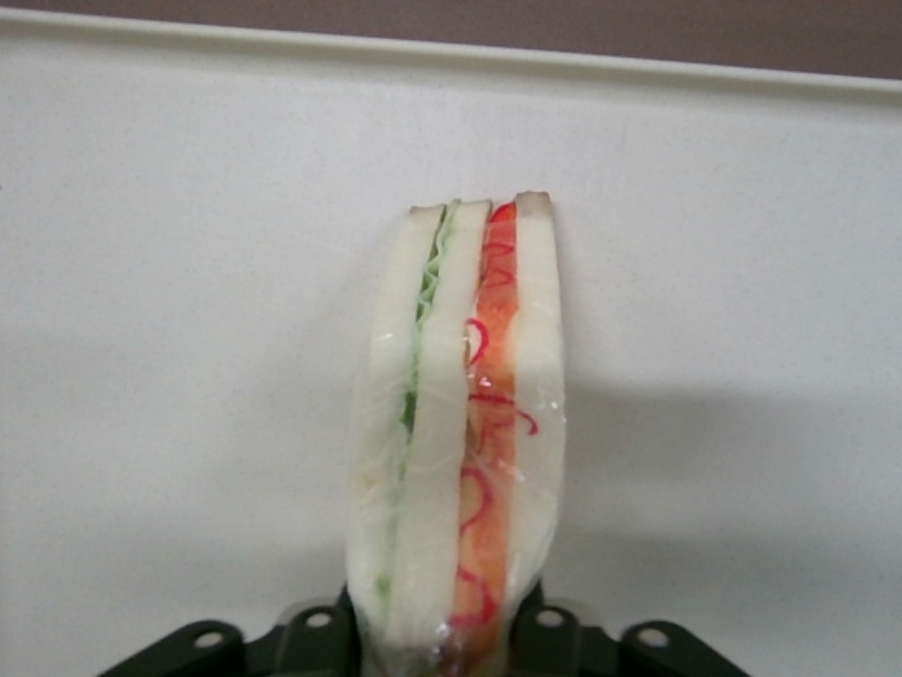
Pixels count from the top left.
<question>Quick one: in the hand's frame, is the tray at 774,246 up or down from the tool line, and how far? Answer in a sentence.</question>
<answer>The up/down offset of the tray at 774,246 from the tool axis, in the gripper's frame, is 3.5 inches up.</answer>
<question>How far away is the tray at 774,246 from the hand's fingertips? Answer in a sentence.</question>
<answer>From the fingertips, the distance to the tray at 774,246 comes to 5.8 inches.</answer>
